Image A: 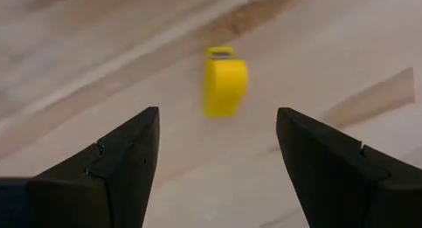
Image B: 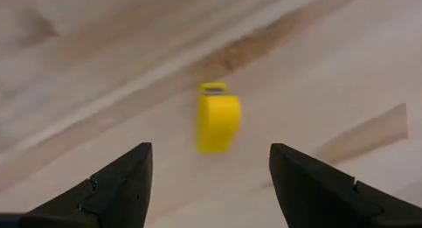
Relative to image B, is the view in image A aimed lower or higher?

lower

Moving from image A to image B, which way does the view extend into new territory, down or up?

up

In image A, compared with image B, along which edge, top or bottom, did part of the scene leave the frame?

top

